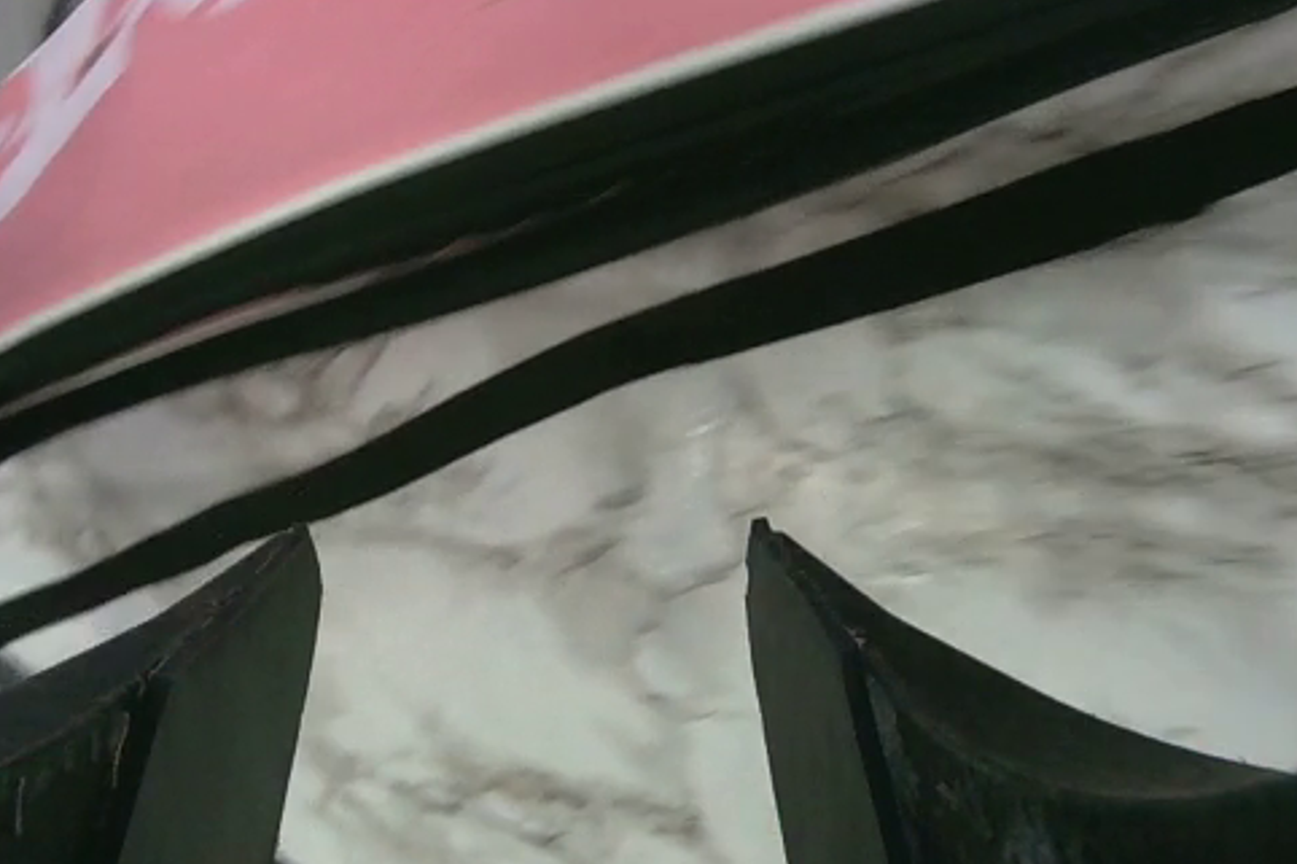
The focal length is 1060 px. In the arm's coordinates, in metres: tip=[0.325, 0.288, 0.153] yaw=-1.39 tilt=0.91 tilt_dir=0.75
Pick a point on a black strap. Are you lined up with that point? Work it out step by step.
Black strap: pixel (1080, 208)
Where the gripper would land if it went straight down: (862, 428)
Offset right in the picture ~ 0.047 m
Offset up in the picture ~ 0.051 m
Picture right, in the arm's axes = (cos(yaw), sin(yaw)) = (cos(-1.39), sin(-1.39)) = (0.180, -0.984)
Picture up, in the arm's axes = (-sin(yaw), cos(yaw)) = (0.984, 0.180)
Move = offset right * picture right + offset up * picture up = 0.047 * (0.180, -0.984) + 0.051 * (0.984, 0.180) = (0.059, -0.037) m
Goal = tip + move = (0.325, 0.288) + (0.059, -0.037) = (0.384, 0.251) m
Distance to move = sqrt(0.059**2 + (-0.037)**2) = 0.070 m
Lined up (within 0.02 m)? 0.070 >= 0.02, so no
